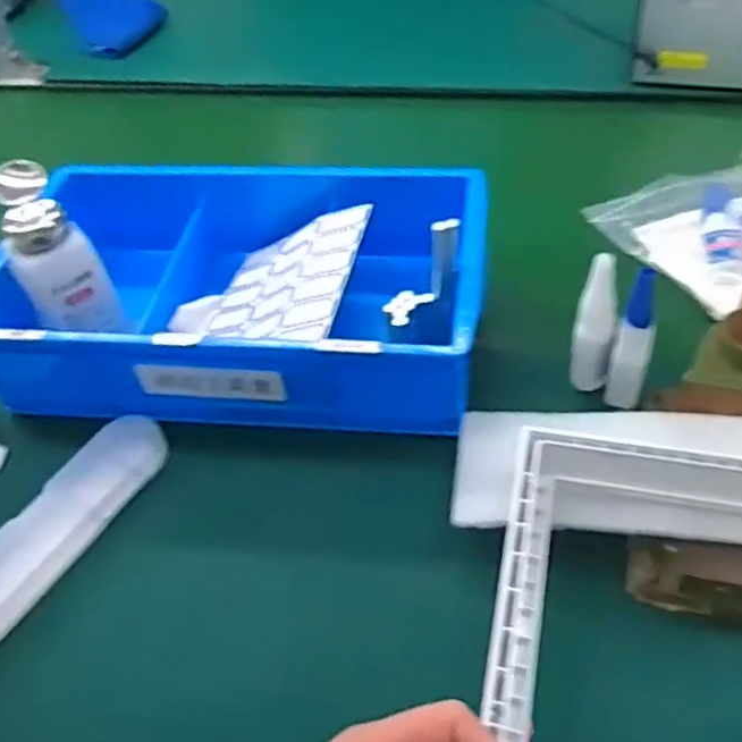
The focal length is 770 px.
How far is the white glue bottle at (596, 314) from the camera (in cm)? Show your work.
Endpoints: (609, 253), (584, 392)
Real size: about 9.5 cm
Apparent size = sqrt((609 - 584)^2 + (392 - 253)^2) = 141 px
Depth = focal length * real size / apparent size = 770 * 9.5 / 141 = 51.9 cm
